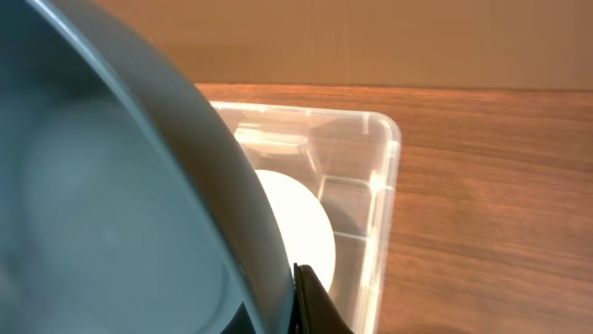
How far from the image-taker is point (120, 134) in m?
0.109

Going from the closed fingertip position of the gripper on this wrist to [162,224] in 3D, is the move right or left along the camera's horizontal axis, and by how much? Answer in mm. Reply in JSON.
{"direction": "left", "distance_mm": 51}

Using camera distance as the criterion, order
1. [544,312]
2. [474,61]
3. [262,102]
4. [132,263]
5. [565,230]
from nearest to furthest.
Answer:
1. [132,263]
2. [544,312]
3. [565,230]
4. [474,61]
5. [262,102]

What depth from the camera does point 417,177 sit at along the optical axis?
38.1 cm

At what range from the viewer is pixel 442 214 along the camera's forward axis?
0.354 meters

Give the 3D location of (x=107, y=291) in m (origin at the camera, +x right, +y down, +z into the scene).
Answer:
(-0.085, 0.057, 0.135)

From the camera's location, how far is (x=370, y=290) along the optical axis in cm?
22.3

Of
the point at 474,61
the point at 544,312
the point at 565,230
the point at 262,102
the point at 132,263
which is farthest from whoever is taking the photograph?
the point at 262,102

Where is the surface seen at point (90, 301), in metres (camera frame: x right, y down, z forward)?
(-0.095, 0.063, 0.139)

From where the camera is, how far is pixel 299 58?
434 mm

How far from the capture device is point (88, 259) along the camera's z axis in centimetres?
13.3

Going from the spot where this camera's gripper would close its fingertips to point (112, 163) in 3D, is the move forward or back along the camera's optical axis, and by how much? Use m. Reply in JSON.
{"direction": "forward", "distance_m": 0.020}

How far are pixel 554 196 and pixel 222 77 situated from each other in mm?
486

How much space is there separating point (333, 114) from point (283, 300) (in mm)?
258

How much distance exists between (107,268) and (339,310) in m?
0.266

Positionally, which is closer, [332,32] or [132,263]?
[132,263]

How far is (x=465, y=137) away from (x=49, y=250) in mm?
428

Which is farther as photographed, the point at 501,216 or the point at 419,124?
the point at 419,124

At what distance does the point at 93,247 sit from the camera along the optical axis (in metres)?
0.131

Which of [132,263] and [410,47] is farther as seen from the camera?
[410,47]

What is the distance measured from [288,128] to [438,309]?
251mm

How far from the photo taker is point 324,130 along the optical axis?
13.04 inches

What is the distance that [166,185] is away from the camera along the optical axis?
0.109 m

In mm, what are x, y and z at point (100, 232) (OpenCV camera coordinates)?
(-83, 28, 127)

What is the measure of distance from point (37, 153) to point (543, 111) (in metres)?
0.504

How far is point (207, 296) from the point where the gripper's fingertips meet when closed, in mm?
44

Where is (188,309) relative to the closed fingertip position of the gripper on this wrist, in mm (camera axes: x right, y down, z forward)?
(-43, 24, 28)
